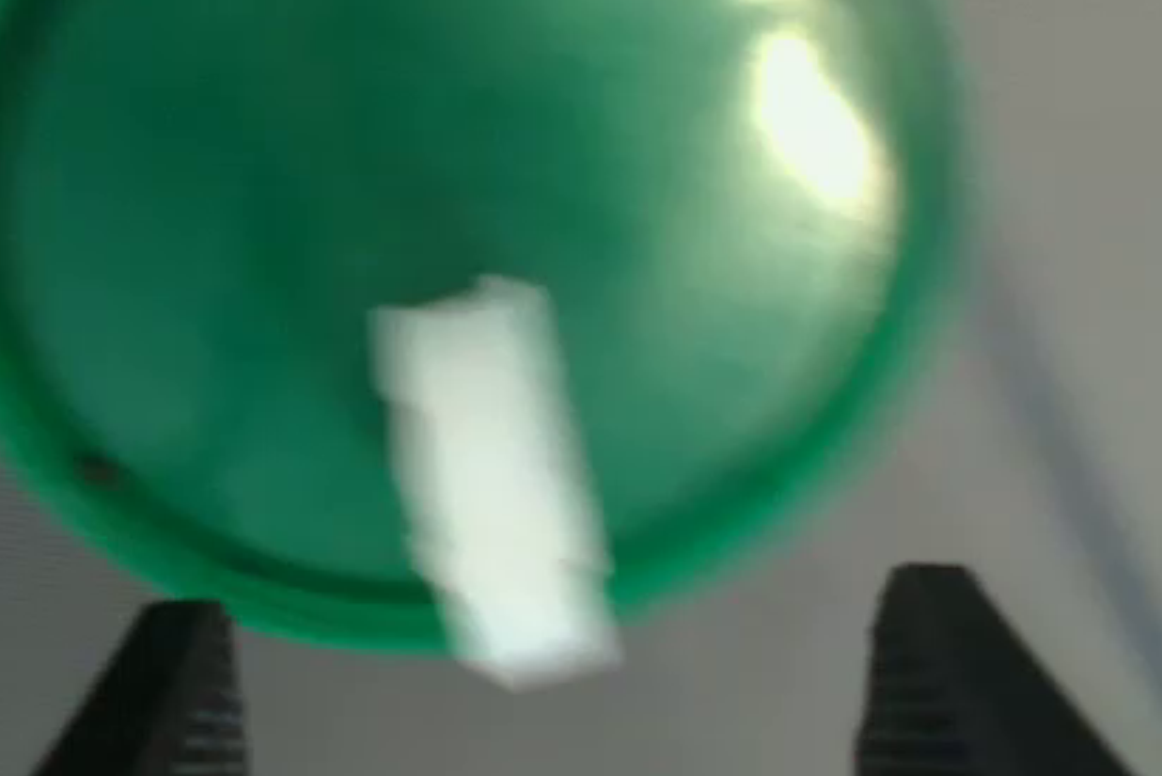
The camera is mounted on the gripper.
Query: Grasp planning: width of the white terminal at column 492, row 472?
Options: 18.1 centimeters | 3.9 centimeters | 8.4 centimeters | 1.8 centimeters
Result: 1.8 centimeters
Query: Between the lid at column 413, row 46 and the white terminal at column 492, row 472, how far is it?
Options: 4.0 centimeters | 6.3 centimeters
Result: 4.0 centimeters
